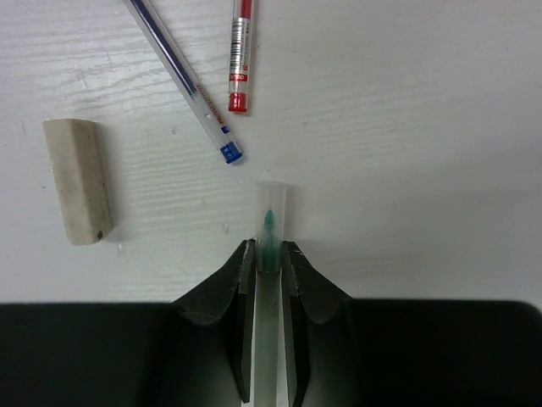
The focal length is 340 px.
1. Quick check: width of the beige stub? Use cm. Tell me briefly.
It measures about 2.0 cm.
2. How long is the beige stub? Use cm. Tell me briefly.
5.3 cm end to end.
